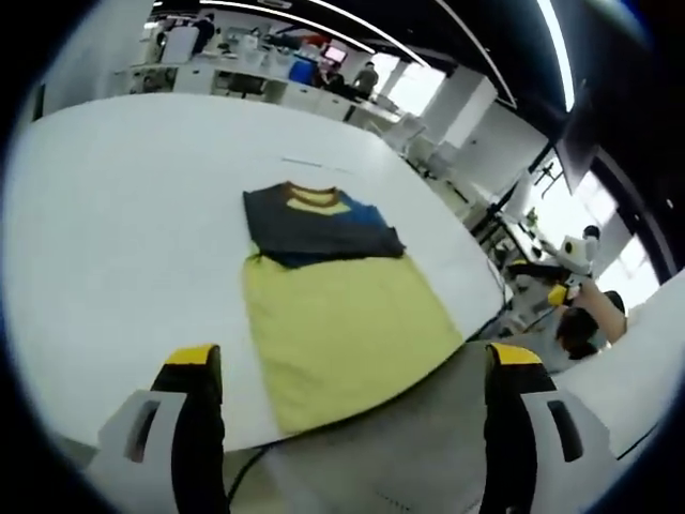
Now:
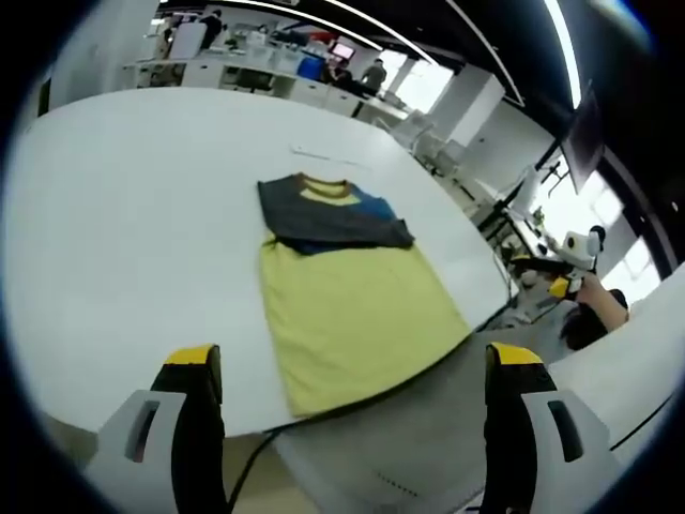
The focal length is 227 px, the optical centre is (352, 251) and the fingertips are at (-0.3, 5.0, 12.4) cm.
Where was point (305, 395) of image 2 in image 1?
[293, 412]
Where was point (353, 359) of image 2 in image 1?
[342, 374]
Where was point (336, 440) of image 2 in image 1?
[328, 456]
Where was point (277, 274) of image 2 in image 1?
[263, 289]
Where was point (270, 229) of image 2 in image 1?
[254, 242]
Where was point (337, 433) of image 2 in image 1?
[329, 448]
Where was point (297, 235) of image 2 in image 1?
[282, 247]
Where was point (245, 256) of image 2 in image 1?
[230, 270]
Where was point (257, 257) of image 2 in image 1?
[241, 271]
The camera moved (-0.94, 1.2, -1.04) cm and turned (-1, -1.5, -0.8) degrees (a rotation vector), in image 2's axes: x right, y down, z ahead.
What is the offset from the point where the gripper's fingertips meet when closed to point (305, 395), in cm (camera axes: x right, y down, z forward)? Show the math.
In image 1: (293, 412)
Lens distortion: too large to triangulate
Depth ≈ 20.8 cm
Right of the camera ≈ -5.1 cm
Down from the camera ≈ 15.7 cm
Offset = (right, down, depth) − fingertips = (-5.1, 15.7, 20.8) − (-0.3, 5.0, 12.4) = (-4.8, 10.7, 8.4) cm
If I closed now, would that point be between the fingertips? no
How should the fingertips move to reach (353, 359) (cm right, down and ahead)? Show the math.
In image 1: (342, 374)
Lens distortion: too large to triangulate
Depth ≈ 26.7 cm
Right of the camera ≈ 0.2 cm
Down from the camera ≈ 13.7 cm
Offset = (right, down, depth) − fingertips = (0.2, 13.7, 26.7) − (-0.3, 5.0, 12.4) = (0.5, 8.7, 14.3) cm
If I closed now, would that point be between the fingertips? no
